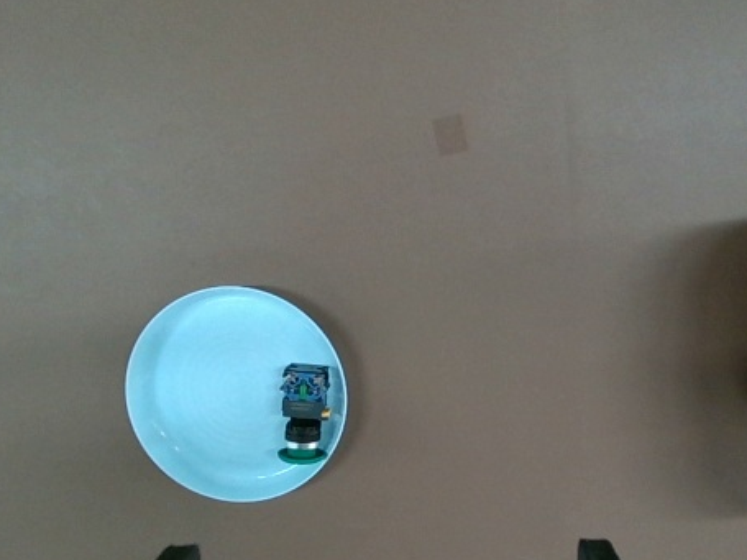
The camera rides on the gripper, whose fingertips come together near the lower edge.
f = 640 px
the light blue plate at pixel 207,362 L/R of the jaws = left
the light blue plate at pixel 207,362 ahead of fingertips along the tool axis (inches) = 14.8
